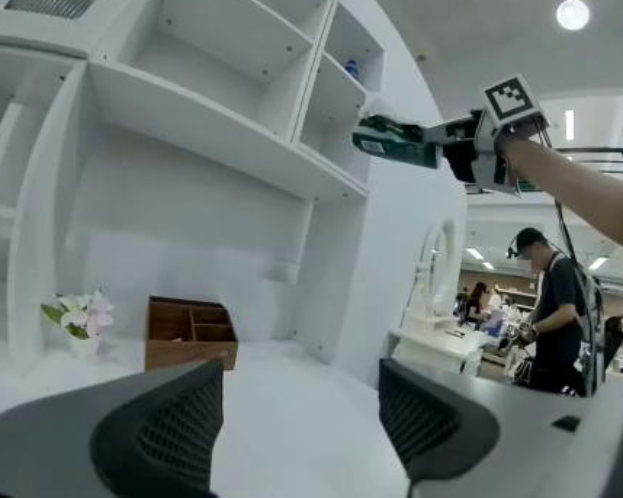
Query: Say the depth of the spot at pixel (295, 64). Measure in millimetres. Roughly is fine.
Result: 495
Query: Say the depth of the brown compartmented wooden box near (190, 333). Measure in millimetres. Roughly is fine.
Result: 418
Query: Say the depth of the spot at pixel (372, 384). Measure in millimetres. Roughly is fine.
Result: 1196
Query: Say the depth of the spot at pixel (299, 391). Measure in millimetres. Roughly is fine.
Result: 425
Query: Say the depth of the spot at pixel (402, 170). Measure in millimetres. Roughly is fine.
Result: 1155
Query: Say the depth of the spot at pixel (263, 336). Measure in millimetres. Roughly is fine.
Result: 684
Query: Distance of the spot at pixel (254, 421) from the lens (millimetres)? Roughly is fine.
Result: 294
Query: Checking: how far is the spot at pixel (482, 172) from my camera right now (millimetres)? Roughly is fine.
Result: 273
